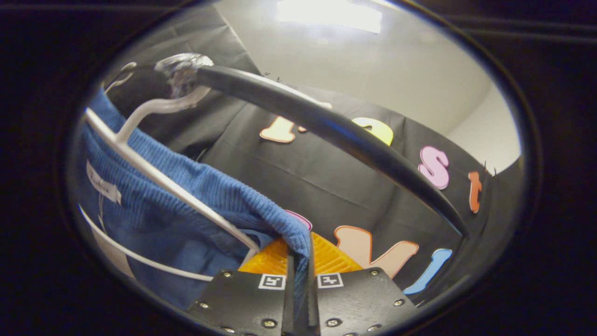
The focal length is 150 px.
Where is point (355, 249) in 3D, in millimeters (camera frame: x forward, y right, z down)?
(361, 166, 261)

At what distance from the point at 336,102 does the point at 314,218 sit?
0.670 metres

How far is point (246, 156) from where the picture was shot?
1.873 feet

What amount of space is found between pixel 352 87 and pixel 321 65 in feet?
1.176

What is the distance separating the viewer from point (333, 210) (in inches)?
17.19

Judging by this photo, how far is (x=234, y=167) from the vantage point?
1.812 ft

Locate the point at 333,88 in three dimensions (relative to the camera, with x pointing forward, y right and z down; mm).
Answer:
(964, 262, -744)

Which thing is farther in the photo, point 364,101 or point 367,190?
point 364,101

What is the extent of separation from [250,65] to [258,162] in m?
0.739

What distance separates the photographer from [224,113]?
0.646m

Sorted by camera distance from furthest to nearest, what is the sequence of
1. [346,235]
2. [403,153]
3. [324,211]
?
[403,153]
[324,211]
[346,235]

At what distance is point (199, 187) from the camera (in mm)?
116

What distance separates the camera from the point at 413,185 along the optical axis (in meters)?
0.063

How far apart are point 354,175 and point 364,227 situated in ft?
0.655

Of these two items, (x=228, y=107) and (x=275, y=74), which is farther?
(x=275, y=74)

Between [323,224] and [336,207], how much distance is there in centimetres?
7.2

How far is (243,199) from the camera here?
118 mm

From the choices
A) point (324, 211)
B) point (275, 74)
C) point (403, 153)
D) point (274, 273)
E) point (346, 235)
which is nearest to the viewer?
point (274, 273)

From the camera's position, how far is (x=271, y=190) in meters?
0.491

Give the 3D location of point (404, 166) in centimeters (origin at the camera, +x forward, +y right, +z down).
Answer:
(6.1, 5.2, -0.3)

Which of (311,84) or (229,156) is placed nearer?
(229,156)

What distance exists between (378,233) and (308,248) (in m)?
0.397

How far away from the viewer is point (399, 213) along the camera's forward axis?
0.402 m
